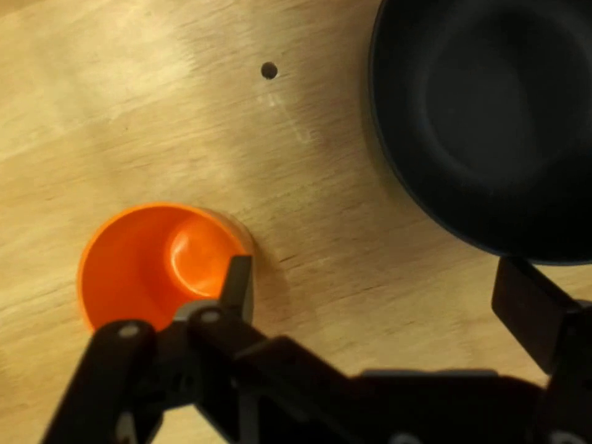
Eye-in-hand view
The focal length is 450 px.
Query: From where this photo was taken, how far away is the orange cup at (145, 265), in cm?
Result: 24.5 cm
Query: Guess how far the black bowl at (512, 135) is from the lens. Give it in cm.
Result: 25.6 cm
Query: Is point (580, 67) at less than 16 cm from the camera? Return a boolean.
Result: false
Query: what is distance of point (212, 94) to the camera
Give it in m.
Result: 0.265 m
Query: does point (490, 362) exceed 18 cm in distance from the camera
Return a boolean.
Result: true
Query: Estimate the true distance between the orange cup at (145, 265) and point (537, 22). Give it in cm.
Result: 25.1 cm
